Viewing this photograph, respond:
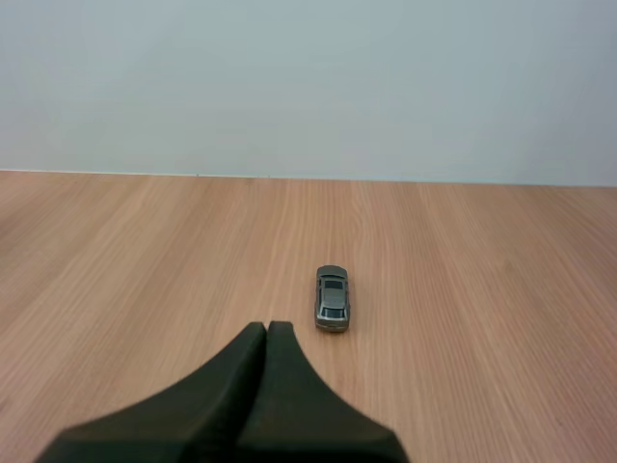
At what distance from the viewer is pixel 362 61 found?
0.399 metres

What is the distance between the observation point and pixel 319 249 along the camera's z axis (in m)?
0.359

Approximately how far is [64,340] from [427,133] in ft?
1.350

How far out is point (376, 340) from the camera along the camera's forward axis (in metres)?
0.272

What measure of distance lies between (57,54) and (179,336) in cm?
35.9

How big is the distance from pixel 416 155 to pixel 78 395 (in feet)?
1.338

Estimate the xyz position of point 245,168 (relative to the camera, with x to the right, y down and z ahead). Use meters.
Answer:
(-0.084, -0.086, 0.481)

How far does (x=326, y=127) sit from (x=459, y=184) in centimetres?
17.9

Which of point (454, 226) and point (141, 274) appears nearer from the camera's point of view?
point (141, 274)

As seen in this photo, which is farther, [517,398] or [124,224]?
[124,224]

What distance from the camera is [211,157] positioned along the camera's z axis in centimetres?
47.4

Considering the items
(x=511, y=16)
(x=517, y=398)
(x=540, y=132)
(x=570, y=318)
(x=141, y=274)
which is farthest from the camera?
(x=540, y=132)

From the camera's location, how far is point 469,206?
0.421 m

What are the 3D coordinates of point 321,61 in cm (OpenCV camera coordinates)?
(1.1, -18.8, 40.1)

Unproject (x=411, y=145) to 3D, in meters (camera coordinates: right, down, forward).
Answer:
(0.121, -0.109, 0.450)

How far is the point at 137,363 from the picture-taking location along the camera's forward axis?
25.7 centimetres

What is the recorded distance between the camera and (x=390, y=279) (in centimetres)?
32.4

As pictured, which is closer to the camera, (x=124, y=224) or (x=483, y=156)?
(x=124, y=224)

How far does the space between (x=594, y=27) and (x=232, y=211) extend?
415mm

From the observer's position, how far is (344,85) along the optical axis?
414 millimetres

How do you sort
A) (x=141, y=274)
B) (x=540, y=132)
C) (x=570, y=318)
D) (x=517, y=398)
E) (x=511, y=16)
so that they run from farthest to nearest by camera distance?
(x=540, y=132)
(x=511, y=16)
(x=141, y=274)
(x=570, y=318)
(x=517, y=398)

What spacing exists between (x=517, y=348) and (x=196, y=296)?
24.8 cm

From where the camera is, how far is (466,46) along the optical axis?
0.385m
